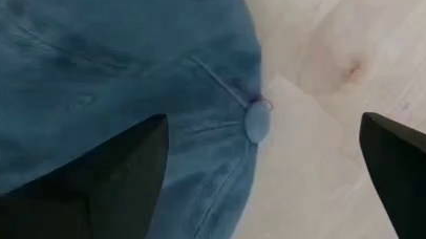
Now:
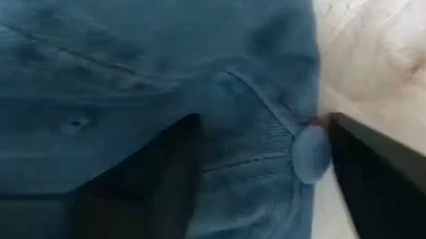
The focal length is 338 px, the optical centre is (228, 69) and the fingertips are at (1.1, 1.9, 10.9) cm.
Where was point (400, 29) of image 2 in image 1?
[342, 43]
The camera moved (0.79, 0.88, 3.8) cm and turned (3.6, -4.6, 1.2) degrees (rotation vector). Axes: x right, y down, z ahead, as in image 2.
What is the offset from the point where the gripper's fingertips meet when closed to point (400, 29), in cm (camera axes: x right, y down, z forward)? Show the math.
In image 1: (342, 43)
Lens distortion: small
Without the rotation = (342, 43) rotated by (-3.6, 4.6, -1.2) degrees = (372, 61)
Disparity in y = 61 - 29 = 32 px
Pixels from centre = 61 - 69 = -8 px
Depth = (focal length × move down - pixels from centre × move ahead) / disparity = (338 × 0.88 - (-8) × 3.8) / 32 = (297.44 - (-30.4)) / 32 = 327.84 / 32 = 10.2 cm
Right of the camera = (x - centre x) × depth / focal length = (400 - 228) × 10.2 / 338 = 5.2 cm
Down from the camera = (y - centre y) × depth / focal length = (29 - 69) × 10.2 / 338 = -1.2 cm
Offset = (right, down, depth) - fingertips = (5.2, -1.2, 10.2) - (1.1, 1.9, 10.9) = (4.1, -3.1, -0.7) cm
Between the fingers? no
